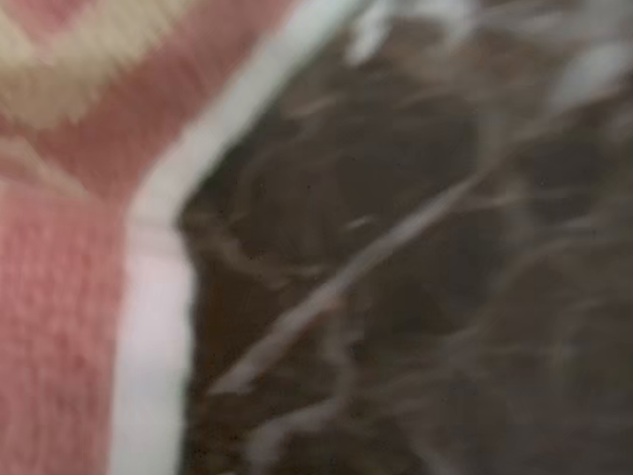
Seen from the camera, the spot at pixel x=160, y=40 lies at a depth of 7.3 cm.
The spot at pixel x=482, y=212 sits 9.2 cm from the camera.
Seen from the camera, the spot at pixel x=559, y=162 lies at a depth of 9.3 cm.
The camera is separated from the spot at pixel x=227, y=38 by 7.7 cm.
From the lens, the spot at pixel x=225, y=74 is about 7.9 cm away.
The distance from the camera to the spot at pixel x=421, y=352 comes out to 9.2 cm.
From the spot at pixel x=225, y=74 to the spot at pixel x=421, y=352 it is 4.5 cm.
